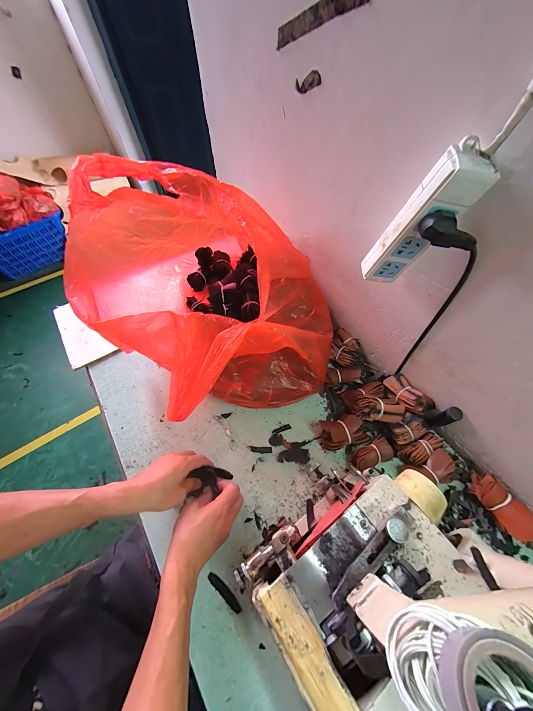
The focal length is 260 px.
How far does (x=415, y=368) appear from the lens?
19.39 inches

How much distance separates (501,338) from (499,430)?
169mm

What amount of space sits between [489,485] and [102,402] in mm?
734

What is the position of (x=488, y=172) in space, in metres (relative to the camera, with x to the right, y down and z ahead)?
(0.210, -0.173, 0.243)

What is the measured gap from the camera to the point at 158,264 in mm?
685

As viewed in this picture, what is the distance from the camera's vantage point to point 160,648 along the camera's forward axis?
26.6 centimetres

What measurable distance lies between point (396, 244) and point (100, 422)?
1453mm

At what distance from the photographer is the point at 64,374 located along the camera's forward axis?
1373 mm

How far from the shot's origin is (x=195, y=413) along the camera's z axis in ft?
1.753

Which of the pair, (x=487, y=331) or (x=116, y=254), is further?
(x=116, y=254)

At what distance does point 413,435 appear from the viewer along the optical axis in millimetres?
480

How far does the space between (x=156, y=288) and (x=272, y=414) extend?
0.416 meters

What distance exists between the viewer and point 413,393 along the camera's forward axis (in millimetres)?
493

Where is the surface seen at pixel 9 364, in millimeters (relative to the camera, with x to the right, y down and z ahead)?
(-1394, 47, 1391)

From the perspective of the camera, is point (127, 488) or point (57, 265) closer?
point (127, 488)

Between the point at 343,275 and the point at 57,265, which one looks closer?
the point at 343,275

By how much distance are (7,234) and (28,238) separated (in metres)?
0.098

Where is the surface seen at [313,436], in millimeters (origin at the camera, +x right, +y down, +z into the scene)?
(93, 161, 509)

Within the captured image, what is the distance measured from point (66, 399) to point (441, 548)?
160.0 centimetres

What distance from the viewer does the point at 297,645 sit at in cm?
26.1

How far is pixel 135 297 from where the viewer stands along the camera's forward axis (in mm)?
579

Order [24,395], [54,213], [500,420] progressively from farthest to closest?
1. [54,213]
2. [24,395]
3. [500,420]

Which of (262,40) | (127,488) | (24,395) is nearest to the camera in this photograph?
(127,488)
